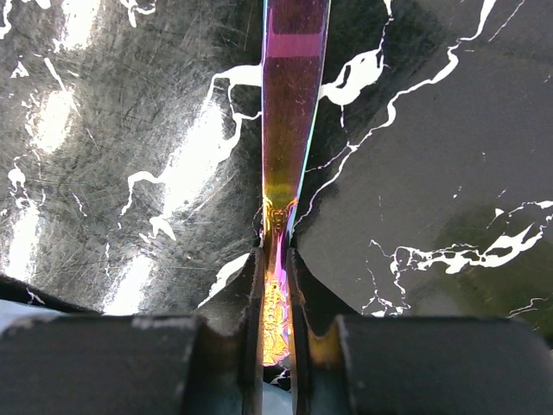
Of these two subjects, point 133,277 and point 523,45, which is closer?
point 523,45

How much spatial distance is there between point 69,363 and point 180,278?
13.3cm

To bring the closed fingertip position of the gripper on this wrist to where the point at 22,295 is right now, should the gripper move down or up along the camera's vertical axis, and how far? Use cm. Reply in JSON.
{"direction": "down", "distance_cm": 2.2}

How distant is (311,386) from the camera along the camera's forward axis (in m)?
0.06

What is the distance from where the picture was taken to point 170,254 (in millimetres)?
152

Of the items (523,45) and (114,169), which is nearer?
(523,45)

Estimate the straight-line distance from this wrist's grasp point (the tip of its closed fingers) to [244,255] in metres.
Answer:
0.01

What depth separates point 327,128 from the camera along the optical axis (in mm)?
121

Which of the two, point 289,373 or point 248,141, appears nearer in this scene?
point 248,141

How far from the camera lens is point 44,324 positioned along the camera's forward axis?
3.4 cm

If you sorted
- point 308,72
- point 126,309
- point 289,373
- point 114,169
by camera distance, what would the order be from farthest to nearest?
point 289,373
point 126,309
point 114,169
point 308,72

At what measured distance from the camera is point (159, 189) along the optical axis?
0.13 meters

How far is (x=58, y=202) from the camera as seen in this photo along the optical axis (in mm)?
136

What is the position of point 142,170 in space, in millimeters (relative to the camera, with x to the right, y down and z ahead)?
(-53, -15, 129)

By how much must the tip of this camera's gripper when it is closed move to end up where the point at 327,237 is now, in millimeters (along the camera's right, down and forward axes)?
(23, -8, -2)

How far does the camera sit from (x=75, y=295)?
166 mm

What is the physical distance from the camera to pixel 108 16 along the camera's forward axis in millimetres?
101

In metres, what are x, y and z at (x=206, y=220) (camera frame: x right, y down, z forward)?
(-0.031, 0.004, 0.142)

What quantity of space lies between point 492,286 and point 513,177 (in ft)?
0.20

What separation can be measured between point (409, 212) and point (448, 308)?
6.7cm

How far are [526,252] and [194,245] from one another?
150 mm

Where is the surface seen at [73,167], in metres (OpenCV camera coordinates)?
(-0.079, -0.017, 0.128)

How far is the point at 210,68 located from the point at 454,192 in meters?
0.10

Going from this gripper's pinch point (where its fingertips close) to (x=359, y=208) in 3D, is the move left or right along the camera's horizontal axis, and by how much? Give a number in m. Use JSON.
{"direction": "right", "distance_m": 0.035}

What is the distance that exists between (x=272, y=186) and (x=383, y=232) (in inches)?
2.11

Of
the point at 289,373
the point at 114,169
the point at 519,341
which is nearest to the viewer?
the point at 519,341

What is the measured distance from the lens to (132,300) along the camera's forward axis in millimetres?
168
